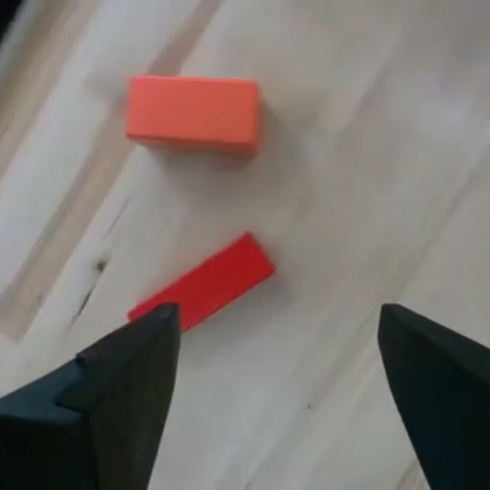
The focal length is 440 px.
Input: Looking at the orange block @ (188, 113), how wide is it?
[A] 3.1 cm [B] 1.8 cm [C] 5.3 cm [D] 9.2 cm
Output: A
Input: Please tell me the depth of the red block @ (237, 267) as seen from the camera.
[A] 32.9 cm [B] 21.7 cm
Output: B
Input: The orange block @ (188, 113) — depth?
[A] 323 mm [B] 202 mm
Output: B
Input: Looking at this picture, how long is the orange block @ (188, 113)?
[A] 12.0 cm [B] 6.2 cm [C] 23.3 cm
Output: B
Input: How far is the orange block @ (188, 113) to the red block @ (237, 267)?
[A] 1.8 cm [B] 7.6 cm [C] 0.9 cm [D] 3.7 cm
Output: B
